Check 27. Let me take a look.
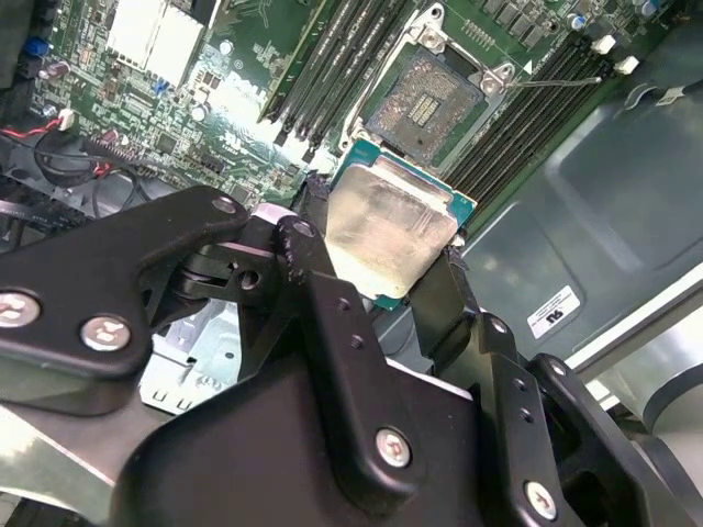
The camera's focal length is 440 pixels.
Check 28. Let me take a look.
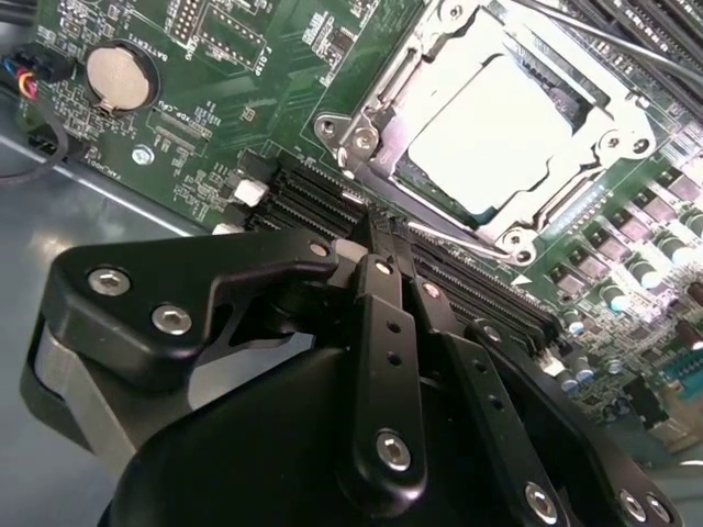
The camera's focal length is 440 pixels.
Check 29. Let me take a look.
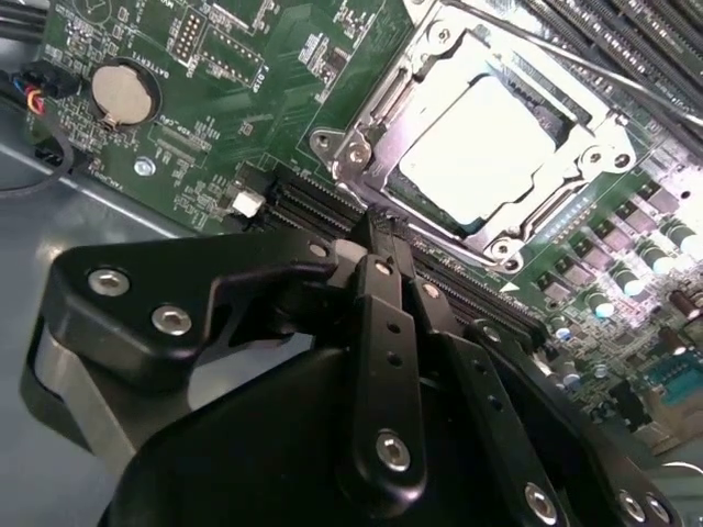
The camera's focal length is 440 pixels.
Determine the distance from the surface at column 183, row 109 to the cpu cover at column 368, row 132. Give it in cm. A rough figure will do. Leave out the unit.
7
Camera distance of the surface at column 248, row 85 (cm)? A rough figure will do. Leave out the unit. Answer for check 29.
15
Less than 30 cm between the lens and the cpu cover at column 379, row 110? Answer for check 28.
Yes
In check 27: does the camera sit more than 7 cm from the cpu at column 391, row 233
Yes
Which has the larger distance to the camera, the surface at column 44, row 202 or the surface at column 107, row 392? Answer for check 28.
surface at column 44, row 202
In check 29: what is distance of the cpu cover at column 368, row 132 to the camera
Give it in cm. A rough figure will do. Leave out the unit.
15
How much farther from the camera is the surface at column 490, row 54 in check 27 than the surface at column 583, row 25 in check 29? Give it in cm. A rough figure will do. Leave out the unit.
12
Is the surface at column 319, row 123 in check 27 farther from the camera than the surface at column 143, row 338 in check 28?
Yes
